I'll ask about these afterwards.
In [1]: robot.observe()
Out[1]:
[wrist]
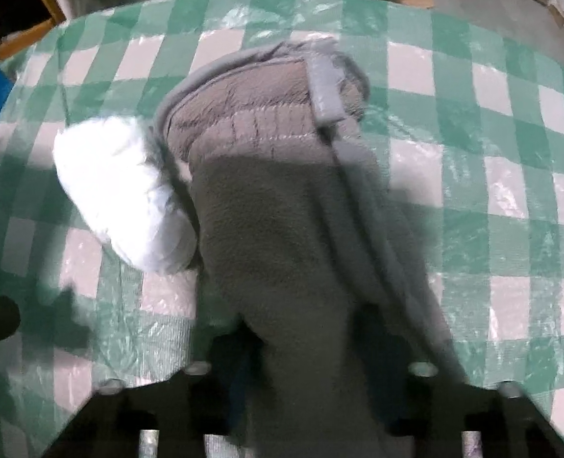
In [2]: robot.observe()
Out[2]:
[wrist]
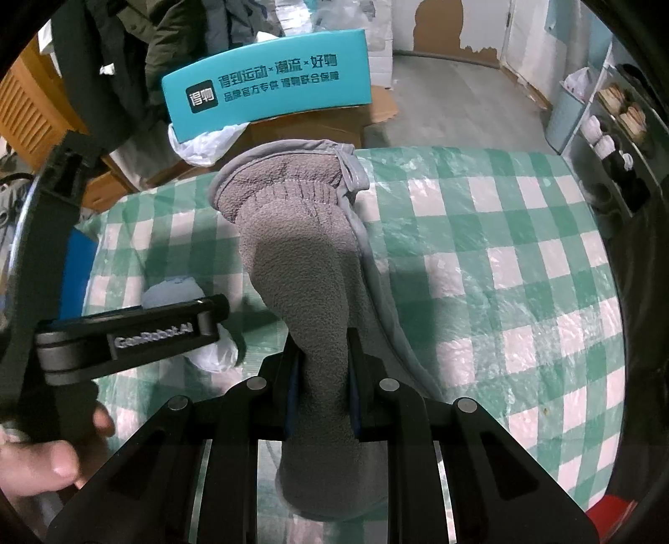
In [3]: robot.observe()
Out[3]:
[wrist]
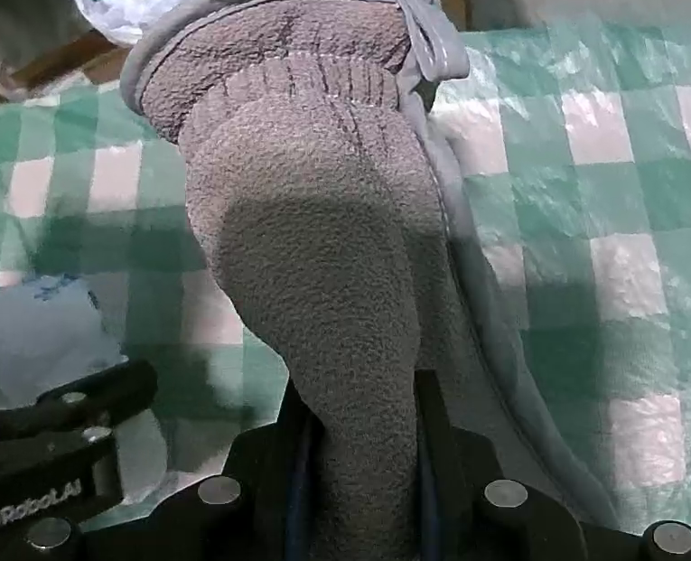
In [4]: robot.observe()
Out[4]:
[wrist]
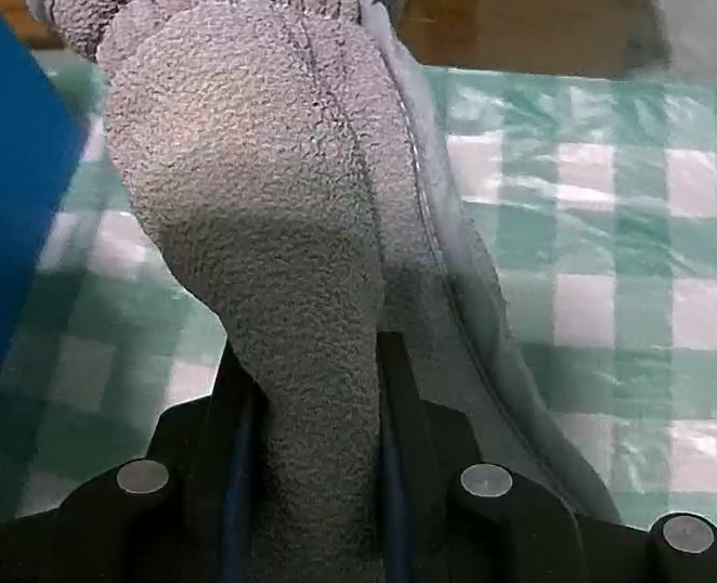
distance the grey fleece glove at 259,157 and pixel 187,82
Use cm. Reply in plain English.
The 3D distance between the grey fleece glove at 259,157 and pixel 187,82 comes to 1.9 cm.

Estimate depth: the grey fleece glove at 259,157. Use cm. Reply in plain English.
The grey fleece glove at 259,157 is at a depth of 9.8 cm.

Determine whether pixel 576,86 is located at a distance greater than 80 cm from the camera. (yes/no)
No

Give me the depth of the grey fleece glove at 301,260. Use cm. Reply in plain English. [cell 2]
The camera is separated from the grey fleece glove at 301,260 by 10.1 cm.

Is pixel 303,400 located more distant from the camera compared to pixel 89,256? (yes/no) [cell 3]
No

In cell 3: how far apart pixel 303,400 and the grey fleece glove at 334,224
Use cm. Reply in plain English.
Pixel 303,400 and the grey fleece glove at 334,224 sit about 3.2 cm from each other.

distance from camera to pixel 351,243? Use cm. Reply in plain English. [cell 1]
The camera is separated from pixel 351,243 by 10.1 cm.

